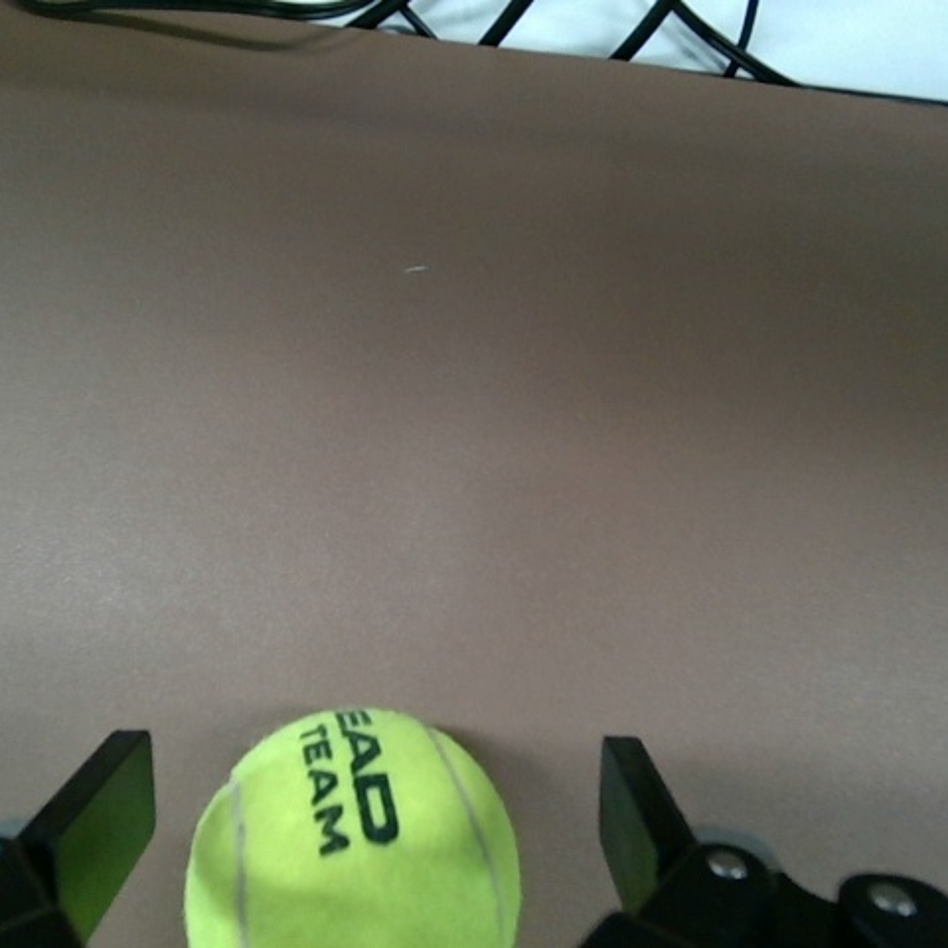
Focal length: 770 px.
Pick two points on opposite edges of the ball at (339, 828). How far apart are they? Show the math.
Physical size ≈ 6.2 cm
Edge pixels: (198, 828), (512, 828)
Size in the image = 512 - 198 = 314 px
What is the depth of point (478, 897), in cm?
14.1
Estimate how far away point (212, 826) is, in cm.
14.5
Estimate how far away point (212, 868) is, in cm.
13.9
